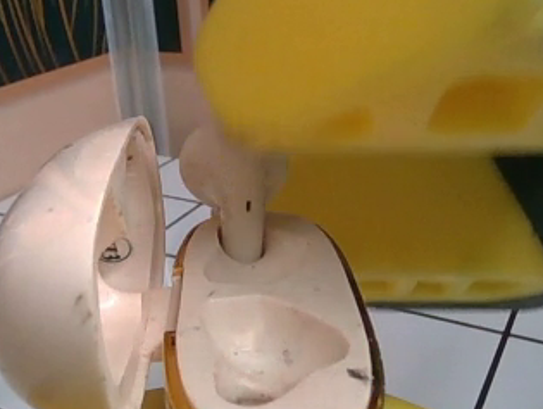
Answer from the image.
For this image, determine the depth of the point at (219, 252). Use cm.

About 8.6 centimeters.

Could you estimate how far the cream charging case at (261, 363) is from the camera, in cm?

About 7.3 centimeters.

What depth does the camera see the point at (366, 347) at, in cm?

About 7.2 centimeters.

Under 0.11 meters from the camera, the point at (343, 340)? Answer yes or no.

Yes.

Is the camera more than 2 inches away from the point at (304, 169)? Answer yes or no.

Yes.

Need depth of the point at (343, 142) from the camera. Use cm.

About 7.2 centimeters.

